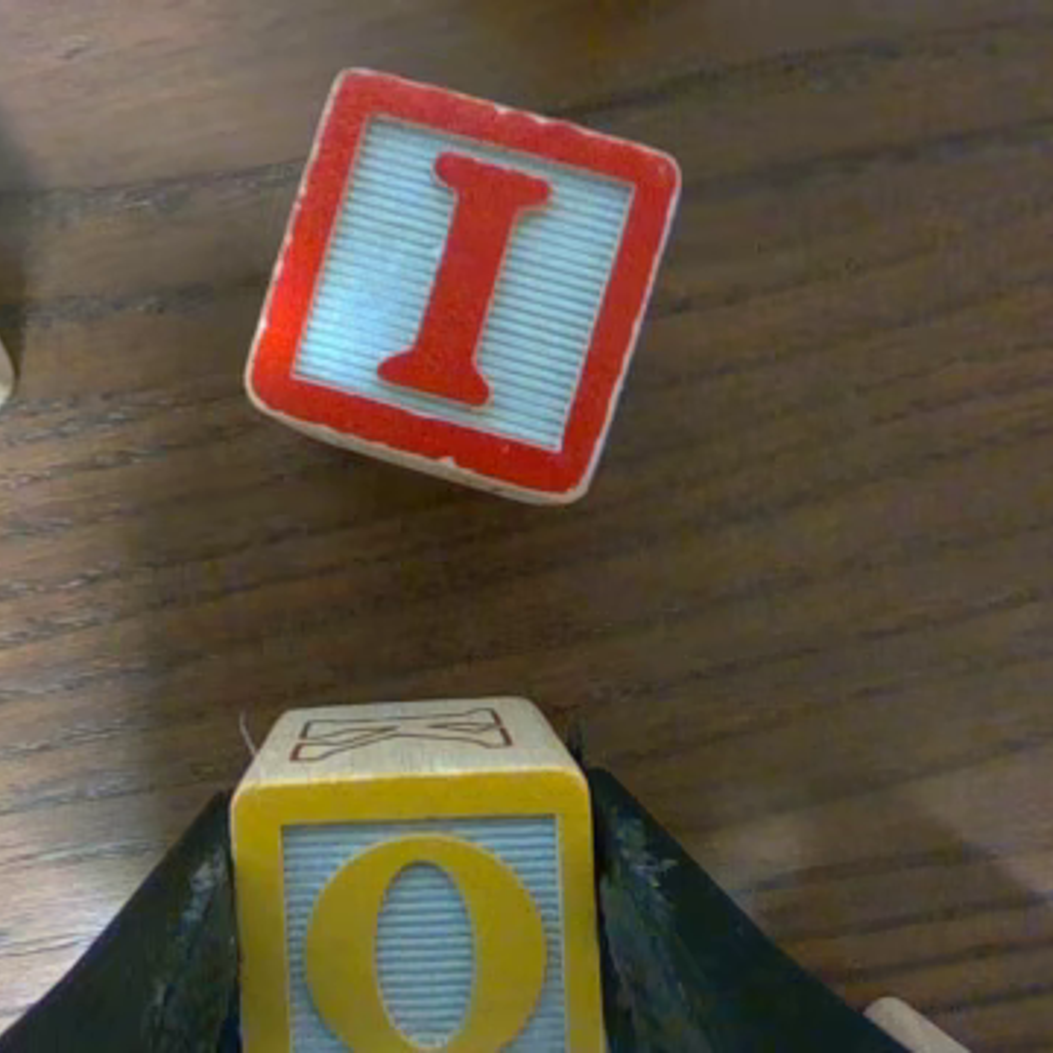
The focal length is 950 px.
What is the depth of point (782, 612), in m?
0.106
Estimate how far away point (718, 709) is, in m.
0.106
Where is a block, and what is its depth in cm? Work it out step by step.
Location: (481, 217)
Endpoints: (408, 463), (512, 113)
Size in the image = sqrt((512 - 408)^2 + (463 - 113)^2) = 365 px
True size ≈ 3.0 cm
Depth = focal length * true size / size in the image = 950 * 3.0 / 365 = 7.8 cm
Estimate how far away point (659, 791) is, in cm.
10.7
